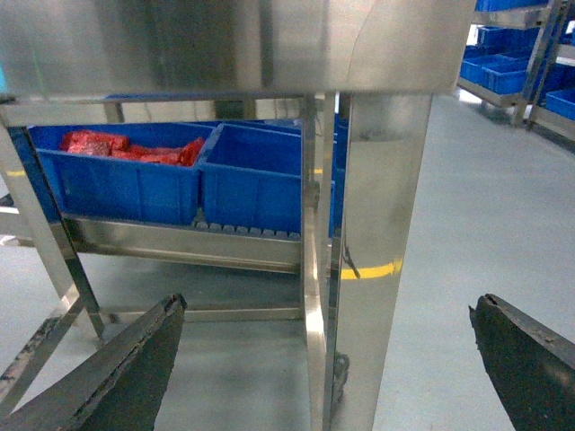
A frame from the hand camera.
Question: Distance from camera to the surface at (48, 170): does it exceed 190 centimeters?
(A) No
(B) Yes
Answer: A

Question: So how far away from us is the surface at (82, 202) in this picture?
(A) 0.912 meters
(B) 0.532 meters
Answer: A

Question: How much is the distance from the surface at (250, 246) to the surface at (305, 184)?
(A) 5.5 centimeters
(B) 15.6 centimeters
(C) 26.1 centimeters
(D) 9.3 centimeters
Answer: C

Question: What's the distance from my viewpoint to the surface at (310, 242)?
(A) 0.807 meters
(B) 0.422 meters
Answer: A

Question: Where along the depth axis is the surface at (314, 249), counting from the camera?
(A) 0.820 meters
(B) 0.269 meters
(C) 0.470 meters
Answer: A

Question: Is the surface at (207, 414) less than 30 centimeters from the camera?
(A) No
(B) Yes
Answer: A

